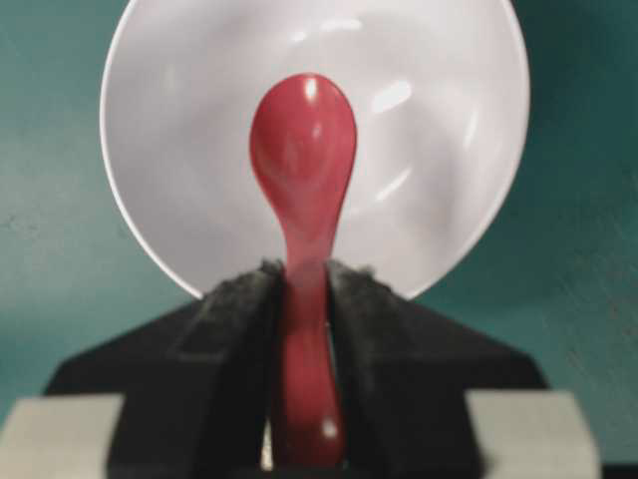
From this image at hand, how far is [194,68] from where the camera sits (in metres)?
0.262

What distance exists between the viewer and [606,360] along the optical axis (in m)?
0.255

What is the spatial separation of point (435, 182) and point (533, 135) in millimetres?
52

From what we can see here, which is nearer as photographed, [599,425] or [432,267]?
[432,267]

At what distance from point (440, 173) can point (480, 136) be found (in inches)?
0.87

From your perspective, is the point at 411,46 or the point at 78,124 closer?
the point at 411,46

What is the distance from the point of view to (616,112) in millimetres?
253

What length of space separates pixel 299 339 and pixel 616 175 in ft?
0.555

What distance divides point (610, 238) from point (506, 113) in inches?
3.07

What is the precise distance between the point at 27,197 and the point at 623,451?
0.297 m

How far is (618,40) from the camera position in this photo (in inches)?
9.97

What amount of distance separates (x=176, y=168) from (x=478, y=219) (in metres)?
0.119

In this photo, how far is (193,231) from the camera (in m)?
0.246

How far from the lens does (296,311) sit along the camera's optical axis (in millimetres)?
153

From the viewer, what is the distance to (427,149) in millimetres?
250

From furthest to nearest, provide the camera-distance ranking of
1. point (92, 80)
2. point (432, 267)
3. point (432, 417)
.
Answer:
point (92, 80)
point (432, 267)
point (432, 417)

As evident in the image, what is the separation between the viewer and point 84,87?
31.8 centimetres

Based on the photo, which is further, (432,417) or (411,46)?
(411,46)

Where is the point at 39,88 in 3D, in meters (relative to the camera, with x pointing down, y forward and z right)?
(-0.081, 0.325, -0.138)

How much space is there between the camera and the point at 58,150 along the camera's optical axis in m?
0.323

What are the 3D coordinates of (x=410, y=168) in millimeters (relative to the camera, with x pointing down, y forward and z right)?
(-32, 254, 37)

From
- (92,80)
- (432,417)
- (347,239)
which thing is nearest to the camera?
(432,417)

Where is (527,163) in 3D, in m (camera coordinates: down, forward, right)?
(-0.035, 0.263, 0.086)
